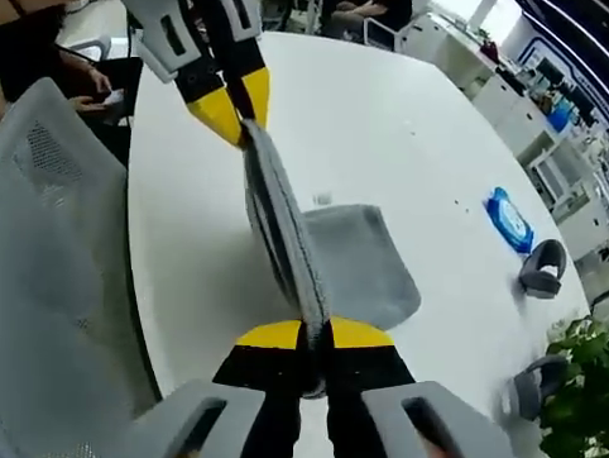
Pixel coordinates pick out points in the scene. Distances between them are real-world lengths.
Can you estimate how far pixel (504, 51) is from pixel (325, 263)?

694.1 centimetres

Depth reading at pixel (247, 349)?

8.3 centimetres

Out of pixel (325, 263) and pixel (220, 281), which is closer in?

pixel (220, 281)

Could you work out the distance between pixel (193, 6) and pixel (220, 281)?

27.8 centimetres

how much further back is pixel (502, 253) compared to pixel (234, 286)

17.9 centimetres

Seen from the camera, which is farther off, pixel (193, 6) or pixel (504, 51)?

pixel (504, 51)

